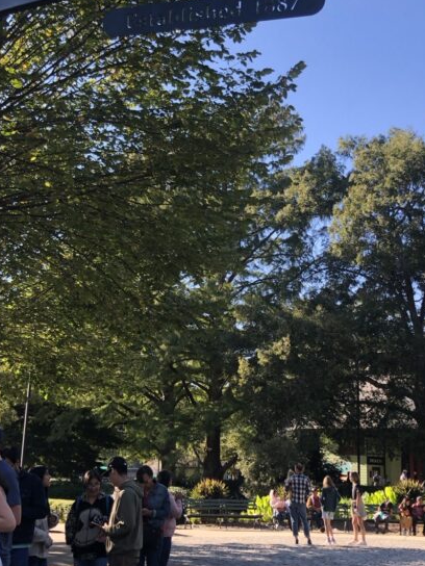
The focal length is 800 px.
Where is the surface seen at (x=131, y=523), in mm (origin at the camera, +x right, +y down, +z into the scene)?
(-687, 2051, 6945)

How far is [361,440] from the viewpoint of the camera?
3796 centimetres

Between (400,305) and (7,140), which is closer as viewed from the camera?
(7,140)

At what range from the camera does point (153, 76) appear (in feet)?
30.9

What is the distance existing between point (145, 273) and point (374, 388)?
95.6ft

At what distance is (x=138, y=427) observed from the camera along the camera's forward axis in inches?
1355

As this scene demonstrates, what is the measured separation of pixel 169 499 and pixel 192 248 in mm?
3162

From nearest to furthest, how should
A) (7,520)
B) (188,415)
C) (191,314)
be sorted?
(7,520) < (191,314) < (188,415)

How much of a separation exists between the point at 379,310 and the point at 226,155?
2713 cm

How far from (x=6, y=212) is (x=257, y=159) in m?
3.74

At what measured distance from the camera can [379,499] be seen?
1082 inches

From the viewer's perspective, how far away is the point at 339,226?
37.5 m

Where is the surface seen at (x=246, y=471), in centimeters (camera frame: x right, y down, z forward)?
(137, 762, 3279)

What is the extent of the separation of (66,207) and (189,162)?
1579mm

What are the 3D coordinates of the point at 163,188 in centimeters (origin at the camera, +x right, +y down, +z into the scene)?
(-62, -118, 999)

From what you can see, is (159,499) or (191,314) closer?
(159,499)

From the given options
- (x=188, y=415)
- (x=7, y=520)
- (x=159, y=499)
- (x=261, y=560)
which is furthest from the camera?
(x=188, y=415)

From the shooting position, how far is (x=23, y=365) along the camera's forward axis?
50.7ft

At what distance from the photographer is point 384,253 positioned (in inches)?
1431

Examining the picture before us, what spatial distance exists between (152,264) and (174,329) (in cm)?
155

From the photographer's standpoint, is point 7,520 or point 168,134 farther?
point 168,134

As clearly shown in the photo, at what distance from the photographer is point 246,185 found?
11.8 metres

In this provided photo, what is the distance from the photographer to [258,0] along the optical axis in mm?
4527
